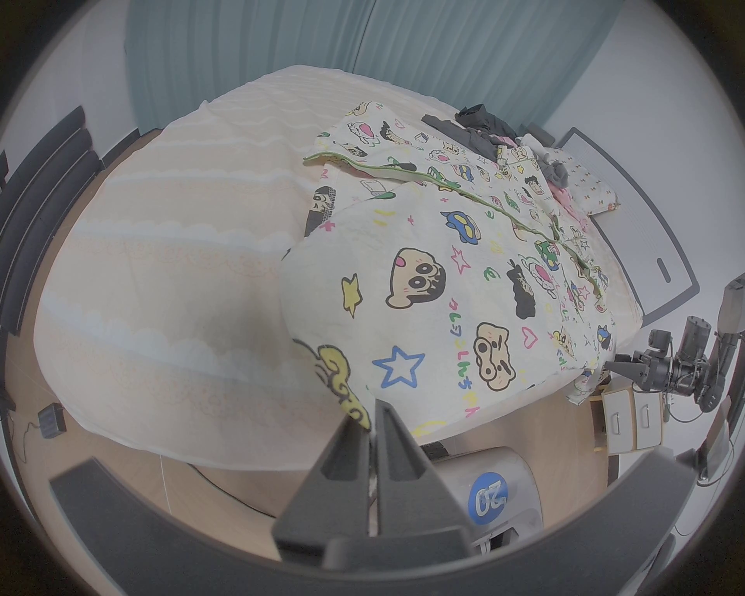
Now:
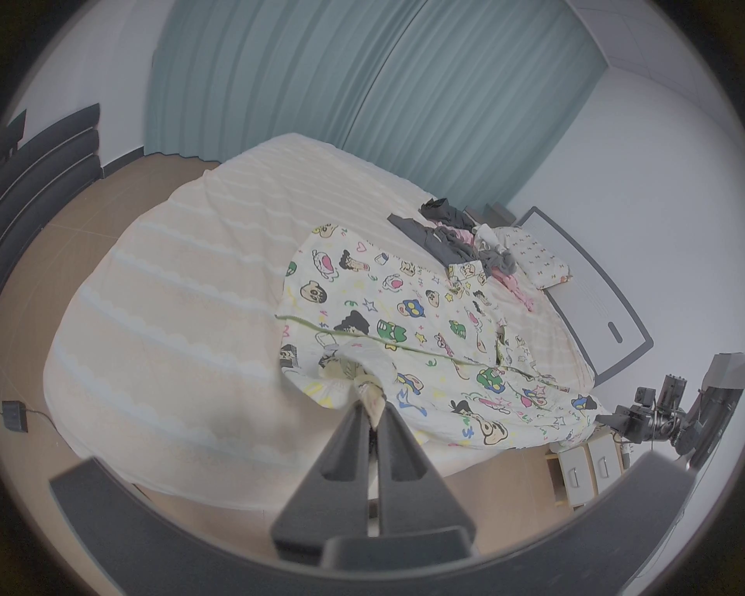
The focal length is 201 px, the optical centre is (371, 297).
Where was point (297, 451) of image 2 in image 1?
[357, 366]
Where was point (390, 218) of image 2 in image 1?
[425, 118]
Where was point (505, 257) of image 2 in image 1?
[556, 167]
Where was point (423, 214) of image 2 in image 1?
[459, 122]
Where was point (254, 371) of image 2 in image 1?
[279, 247]
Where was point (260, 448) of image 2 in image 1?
[291, 365]
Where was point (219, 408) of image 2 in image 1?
[221, 304]
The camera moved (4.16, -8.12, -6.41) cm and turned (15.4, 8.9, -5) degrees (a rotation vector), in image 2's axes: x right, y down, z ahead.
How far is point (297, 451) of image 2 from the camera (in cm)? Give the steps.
Match in image 1: (357, 366)
Lens distortion: too large to triangulate
Estimated depth ≈ 14.9 cm
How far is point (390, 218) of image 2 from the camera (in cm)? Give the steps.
Match in image 1: (425, 118)
Lens distortion: too large to triangulate
Estimated depth ≈ 59.2 cm
